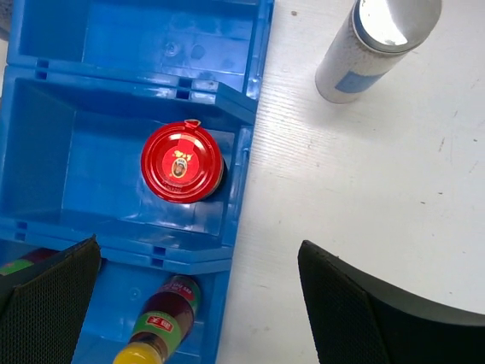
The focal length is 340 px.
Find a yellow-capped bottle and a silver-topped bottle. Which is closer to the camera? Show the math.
Yellow-capped bottle: pixel (165, 322), depth ≈ 27.3 cm
Silver-topped bottle: pixel (381, 30), depth ≈ 24.4 cm
Comparison: 24.4 < 27.3
Closer: silver-topped bottle
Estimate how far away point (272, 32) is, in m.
0.394
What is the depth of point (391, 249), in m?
0.390
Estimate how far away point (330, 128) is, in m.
0.393
